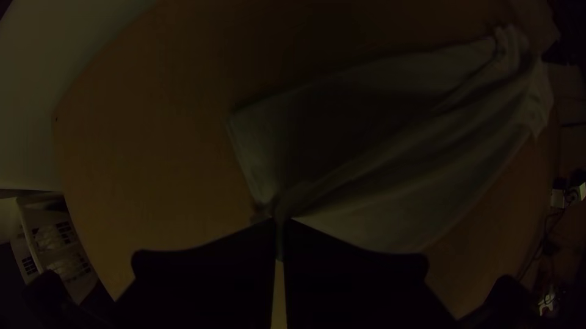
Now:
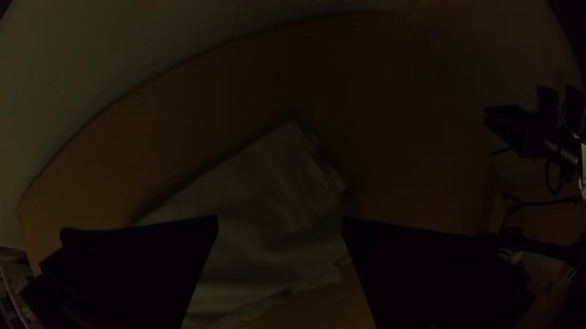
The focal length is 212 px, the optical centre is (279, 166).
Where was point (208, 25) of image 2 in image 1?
out of view
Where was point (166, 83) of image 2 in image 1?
out of view
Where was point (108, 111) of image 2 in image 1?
out of view
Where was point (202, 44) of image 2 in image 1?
out of view
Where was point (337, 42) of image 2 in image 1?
out of view
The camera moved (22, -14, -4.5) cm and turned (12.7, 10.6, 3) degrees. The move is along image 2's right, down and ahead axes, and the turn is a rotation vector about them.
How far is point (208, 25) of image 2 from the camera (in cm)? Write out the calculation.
Match in image 1: out of view, so can't triangulate
Depth by eye ≈ 29.9 cm
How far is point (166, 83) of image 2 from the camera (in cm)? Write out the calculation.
Match in image 1: out of view, so can't triangulate
Depth by eye ≈ 29.1 cm
